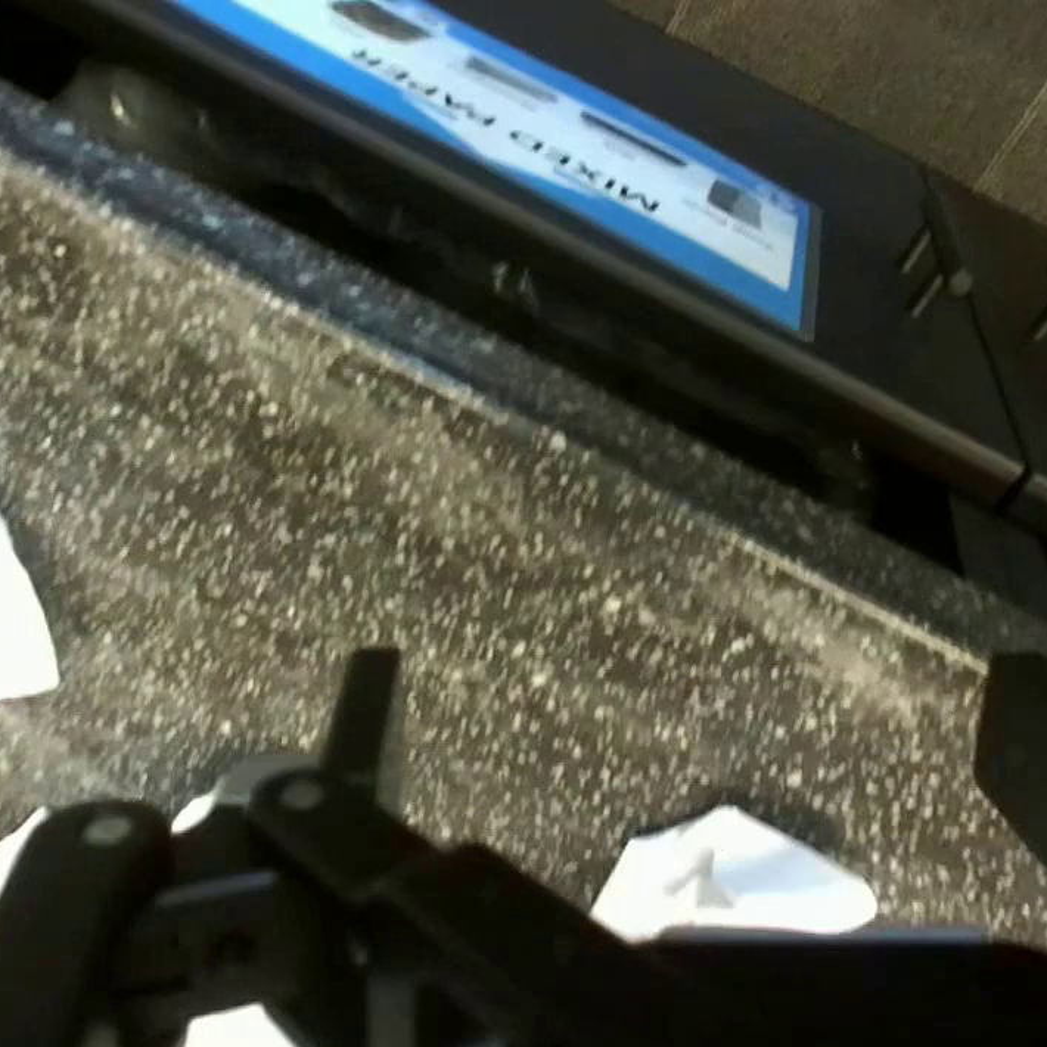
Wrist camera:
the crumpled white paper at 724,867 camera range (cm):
28.8
